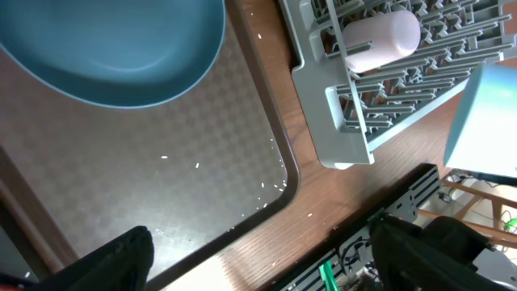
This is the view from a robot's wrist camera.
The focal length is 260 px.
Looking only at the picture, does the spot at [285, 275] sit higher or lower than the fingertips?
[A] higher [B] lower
B
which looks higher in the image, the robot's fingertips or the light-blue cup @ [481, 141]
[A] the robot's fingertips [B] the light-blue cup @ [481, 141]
B
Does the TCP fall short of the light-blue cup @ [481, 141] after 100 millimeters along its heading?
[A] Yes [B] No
B
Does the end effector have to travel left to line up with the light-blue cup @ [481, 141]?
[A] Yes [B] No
B
